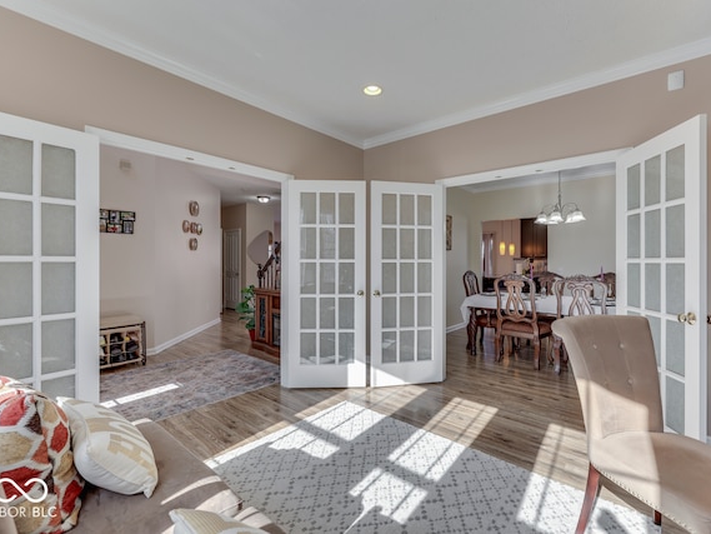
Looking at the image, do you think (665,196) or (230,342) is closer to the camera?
(665,196)

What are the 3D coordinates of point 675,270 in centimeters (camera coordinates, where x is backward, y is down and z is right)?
(-220, 2, 202)

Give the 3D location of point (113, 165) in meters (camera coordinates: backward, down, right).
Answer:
(-4.47, -1.24, -2.97)

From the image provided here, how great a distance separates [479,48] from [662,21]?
1.10 meters

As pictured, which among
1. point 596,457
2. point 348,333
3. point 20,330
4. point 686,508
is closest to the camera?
point 686,508

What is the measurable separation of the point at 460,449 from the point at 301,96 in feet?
10.5

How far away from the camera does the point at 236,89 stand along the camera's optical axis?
3.16m

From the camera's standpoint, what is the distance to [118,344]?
4.29m

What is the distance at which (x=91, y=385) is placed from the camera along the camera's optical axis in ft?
7.67

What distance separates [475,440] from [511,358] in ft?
7.87

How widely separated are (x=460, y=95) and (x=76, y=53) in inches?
114

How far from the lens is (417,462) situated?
7.46 feet

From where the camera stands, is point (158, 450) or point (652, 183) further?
point (652, 183)

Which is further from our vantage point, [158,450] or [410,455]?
[410,455]

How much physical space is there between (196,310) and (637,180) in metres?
6.30

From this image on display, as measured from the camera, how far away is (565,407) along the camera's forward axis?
3.08 metres

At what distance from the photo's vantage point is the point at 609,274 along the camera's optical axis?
16.9ft

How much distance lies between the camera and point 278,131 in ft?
11.7

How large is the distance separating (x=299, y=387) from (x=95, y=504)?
2510 millimetres

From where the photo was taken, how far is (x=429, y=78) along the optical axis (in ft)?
9.61

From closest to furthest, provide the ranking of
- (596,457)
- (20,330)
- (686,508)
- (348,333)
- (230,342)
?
(686,508), (596,457), (20,330), (348,333), (230,342)

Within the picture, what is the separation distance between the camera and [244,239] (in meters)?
8.52

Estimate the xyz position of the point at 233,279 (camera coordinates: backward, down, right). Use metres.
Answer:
(-8.95, 0.31, -3.02)
